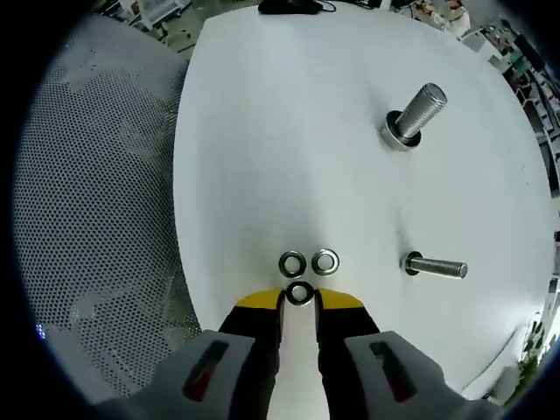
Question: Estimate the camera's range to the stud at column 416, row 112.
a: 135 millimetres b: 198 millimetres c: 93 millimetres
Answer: c

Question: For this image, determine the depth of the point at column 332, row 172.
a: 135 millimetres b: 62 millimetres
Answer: a

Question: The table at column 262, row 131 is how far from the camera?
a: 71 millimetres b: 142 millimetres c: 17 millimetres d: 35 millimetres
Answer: b

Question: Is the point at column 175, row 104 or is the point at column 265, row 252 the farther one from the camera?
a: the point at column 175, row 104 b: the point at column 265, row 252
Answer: a

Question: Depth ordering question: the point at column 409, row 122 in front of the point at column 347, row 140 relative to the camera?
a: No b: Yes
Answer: b

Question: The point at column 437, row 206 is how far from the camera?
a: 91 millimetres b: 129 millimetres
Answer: b

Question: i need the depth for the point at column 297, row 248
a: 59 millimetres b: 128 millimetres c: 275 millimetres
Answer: b

